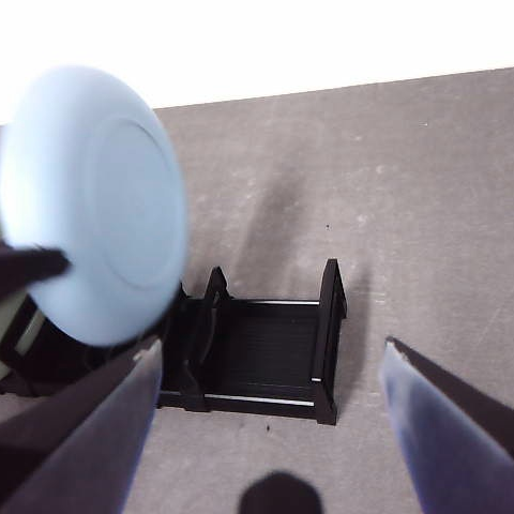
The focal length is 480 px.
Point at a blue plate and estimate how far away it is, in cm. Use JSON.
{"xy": [99, 203], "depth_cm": 27.8}
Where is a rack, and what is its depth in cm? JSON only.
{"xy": [266, 371], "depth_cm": 44.8}
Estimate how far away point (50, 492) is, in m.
0.076
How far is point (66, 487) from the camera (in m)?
0.081
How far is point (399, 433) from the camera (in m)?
0.117
